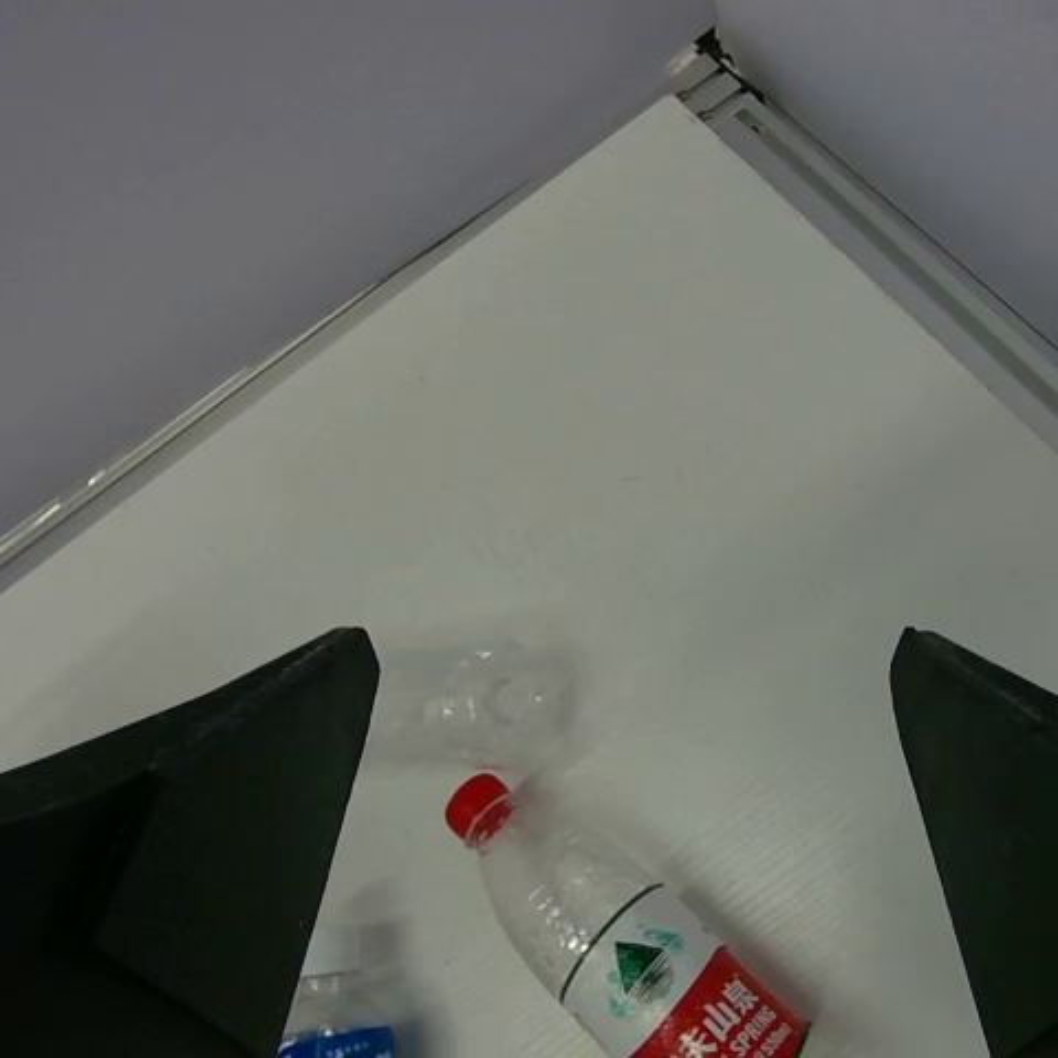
A grasp on the red cap located at (486,799) requires a jaw opening of about 3 centimeters.
When the red cap located at (486,799) and the red-labelled bottle located at (602,935) are compared by distance to the camera, the closer is the red-labelled bottle.
